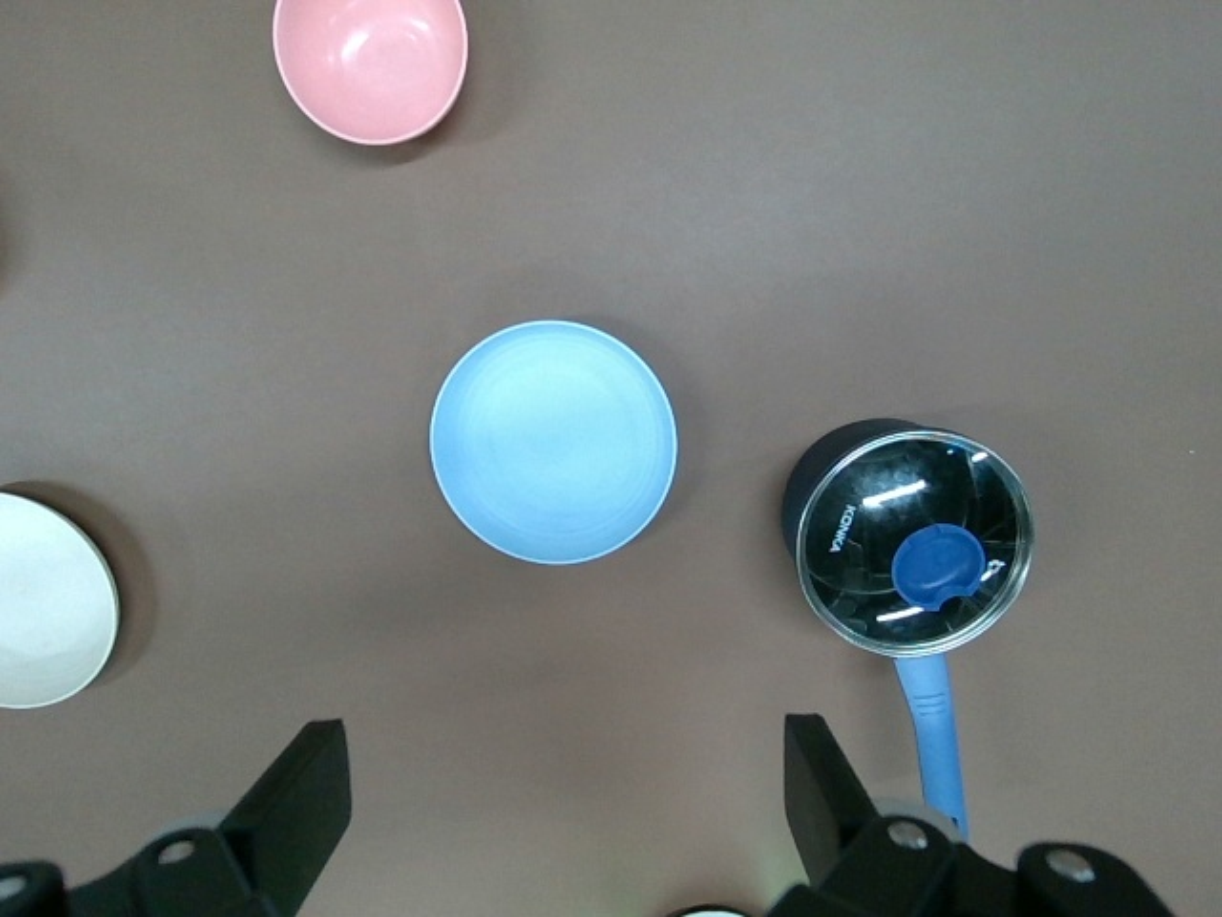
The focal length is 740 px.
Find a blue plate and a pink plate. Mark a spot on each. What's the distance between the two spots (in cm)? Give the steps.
Blue plate: pixel (554, 440), depth ≈ 61.5 cm
Pink plate: pixel (375, 67), depth ≈ 53.7 cm
Gap across the image ≈ 29.9 cm
Depth gap = 61.5 - 53.7 = 7.8 cm
Distance = √(gap across the image² + depth gap²) = √(29.9² + 7.8²) = 30.9 cm
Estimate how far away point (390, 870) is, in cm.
70.7
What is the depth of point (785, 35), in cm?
53.9
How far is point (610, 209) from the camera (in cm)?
57.2
